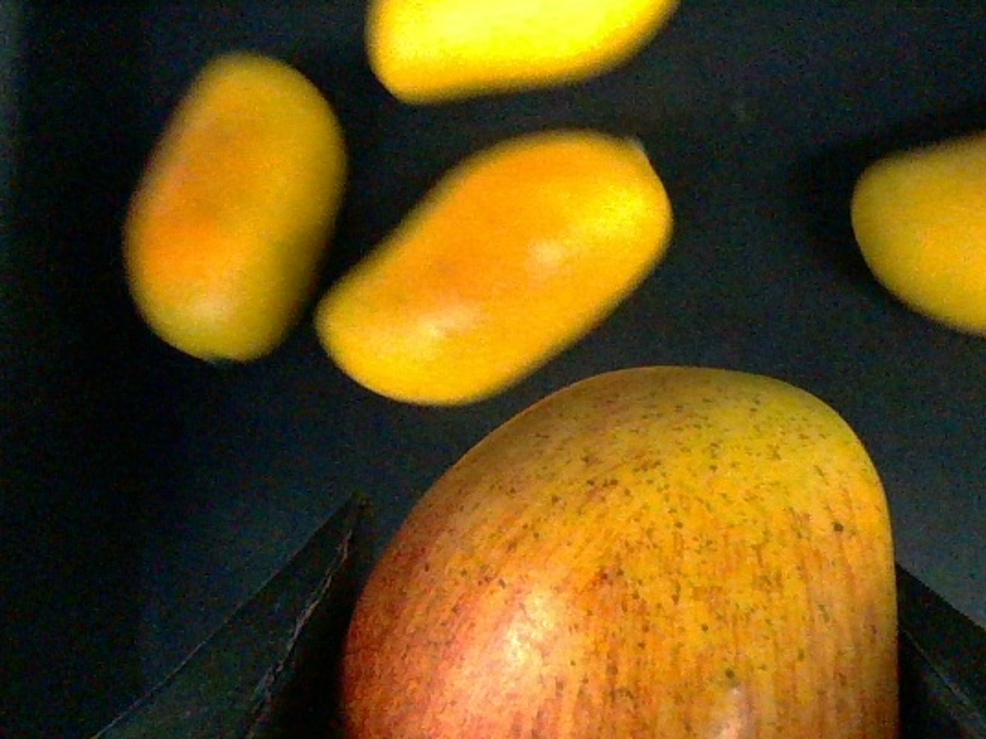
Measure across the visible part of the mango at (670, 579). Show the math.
Real size ≈ 5.4 cm
Edges: (368, 579), (894, 579)
Size in pixels = 894 - 368 = 526 px
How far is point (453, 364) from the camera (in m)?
0.211
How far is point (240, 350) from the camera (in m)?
0.242
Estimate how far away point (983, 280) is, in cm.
18.8
